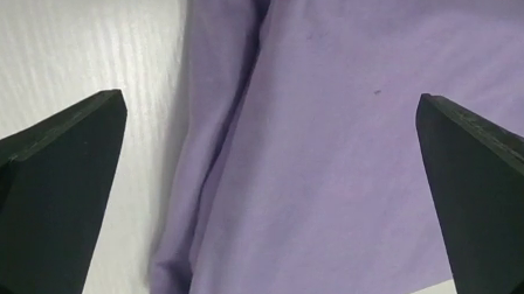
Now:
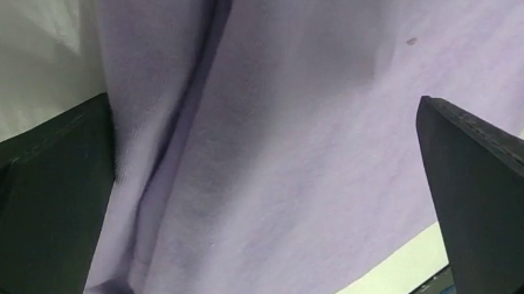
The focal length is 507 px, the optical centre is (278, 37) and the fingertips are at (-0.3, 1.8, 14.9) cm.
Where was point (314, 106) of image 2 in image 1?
[310, 126]
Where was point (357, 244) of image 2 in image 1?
[360, 268]
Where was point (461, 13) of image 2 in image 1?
[413, 79]
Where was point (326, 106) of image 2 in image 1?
[320, 128]
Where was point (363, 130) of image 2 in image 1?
[352, 157]
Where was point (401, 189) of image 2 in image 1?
[395, 228]
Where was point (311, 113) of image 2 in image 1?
[308, 131]
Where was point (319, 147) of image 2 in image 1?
[317, 160]
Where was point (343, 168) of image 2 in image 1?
[338, 187]
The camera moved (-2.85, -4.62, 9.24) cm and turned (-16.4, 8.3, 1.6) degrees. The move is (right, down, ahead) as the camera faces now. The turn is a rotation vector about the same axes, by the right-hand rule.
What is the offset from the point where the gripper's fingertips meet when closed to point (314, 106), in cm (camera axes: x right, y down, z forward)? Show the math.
In image 1: (310, 126)
Lens distortion: small
Corrected for the turn = (310, 126) rotated by (16.4, -8.3, -1.6) degrees = (236, -20)
Shift in y = -20 - 106 = -126 px
Pixels from centre = -20 - 37 = -57 px
Depth = (focal length × move down - pixels from centre × move ahead) / shift = (507 × (-4.62) - (-57) × 9.24) / (-126) = (-2342.34 - (-526.68)) / (-126) = -1815.66 / (-126) = 14.4 cm
Right of the camera = (x - centre x) × depth / focal length = (314 - 278) × 14.4 / 507 = 1.0 cm
Down from the camera = (y - centre y) × depth / focal length = (106 - 37) × 14.4 / 507 = 2.0 cm
From the fingertips = (right, down, depth) - fingertips = (1.0, 2.0, 14.4) - (-0.3, 1.8, 14.9) = (1.3, 0.2, -0.5) cm
Between the fingers? yes
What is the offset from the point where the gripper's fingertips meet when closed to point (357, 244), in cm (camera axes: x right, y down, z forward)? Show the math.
In image 1: (360, 268)
Lens distortion: small
Corrected for the turn = (360, 268) rotated by (16.4, -8.3, -1.6) degrees = (286, 106)
Shift in y = 106 - 244 = -138 px
Pixels from centre = 106 - 37 = 69 px
Depth = (focal length × move down - pixels from centre × move ahead) / shift = (507 × (-4.62) - 69 × 9.24) / (-138) = (-2342.34 - 637.56) / (-138) = -2979.9 / (-138) = 21.6 cm
Right of the camera = (x - centre x) × depth / focal length = (357 - 278) × 21.6 / 507 = 3.4 cm
Down from the camera = (y - centre y) × depth / focal length = (244 - 37) × 21.6 / 507 = 8.8 cm
From the fingertips = (right, down, depth) - fingertips = (3.4, 8.8, 21.6) - (-0.3, 1.8, 14.9) = (3.7, 7.0, 6.7) cm
Between the fingers? no
